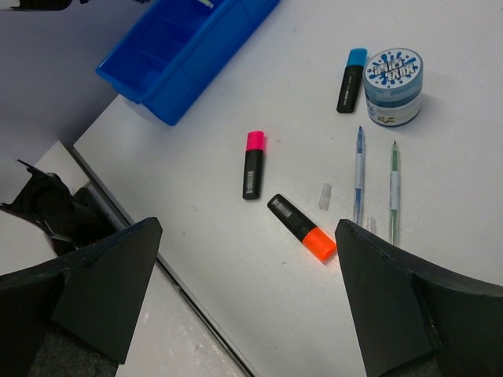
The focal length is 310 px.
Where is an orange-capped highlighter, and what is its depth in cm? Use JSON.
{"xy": [308, 233], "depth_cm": 35.9}
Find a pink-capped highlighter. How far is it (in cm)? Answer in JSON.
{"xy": [255, 143], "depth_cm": 44.9}
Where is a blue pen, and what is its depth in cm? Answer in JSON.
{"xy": [360, 141], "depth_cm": 39.5}
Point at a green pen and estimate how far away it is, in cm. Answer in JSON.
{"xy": [395, 157], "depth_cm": 37.0}
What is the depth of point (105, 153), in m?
0.611
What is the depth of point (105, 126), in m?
0.653
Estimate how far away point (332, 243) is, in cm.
34.8
